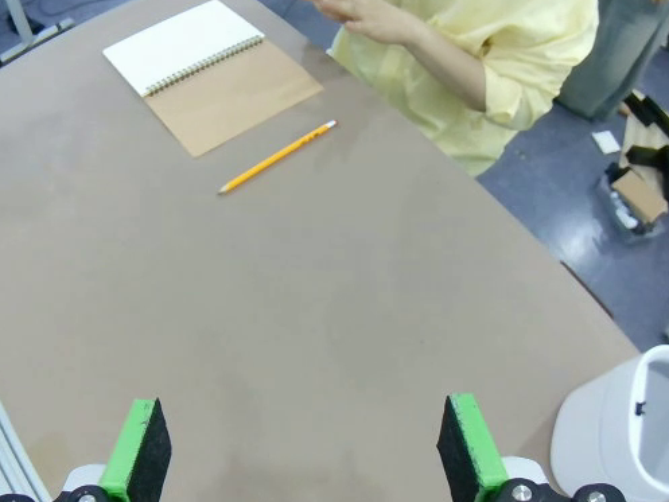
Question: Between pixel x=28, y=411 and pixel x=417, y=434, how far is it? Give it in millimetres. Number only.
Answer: 386

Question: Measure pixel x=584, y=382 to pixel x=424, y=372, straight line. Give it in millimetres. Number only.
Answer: 192

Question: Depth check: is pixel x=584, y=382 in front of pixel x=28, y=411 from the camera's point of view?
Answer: no

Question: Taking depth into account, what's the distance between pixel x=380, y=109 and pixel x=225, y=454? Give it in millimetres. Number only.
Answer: 465

